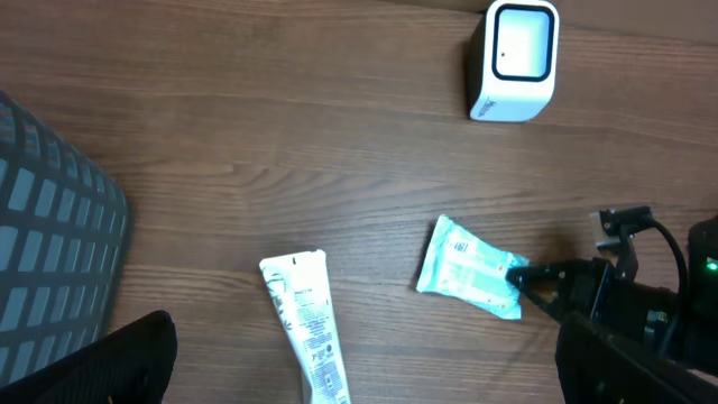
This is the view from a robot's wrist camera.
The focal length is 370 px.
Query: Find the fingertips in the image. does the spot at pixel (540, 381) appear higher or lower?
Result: lower
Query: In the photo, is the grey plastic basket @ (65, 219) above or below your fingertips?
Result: above
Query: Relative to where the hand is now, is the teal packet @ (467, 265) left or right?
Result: right
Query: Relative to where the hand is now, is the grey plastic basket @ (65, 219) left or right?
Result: left
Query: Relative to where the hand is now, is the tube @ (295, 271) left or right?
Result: left
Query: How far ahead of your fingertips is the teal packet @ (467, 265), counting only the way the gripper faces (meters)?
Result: 0.272
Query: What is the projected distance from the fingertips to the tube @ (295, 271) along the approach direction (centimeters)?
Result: 24.5
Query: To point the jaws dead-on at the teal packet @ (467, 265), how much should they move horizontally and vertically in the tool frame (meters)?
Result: right: 0.121, down: 0.175
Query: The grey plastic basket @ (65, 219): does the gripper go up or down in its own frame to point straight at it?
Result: down
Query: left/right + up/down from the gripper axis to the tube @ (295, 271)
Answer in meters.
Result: left: 0.069, down: 0.163
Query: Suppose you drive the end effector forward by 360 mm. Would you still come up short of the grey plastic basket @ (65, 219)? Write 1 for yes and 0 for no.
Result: 0
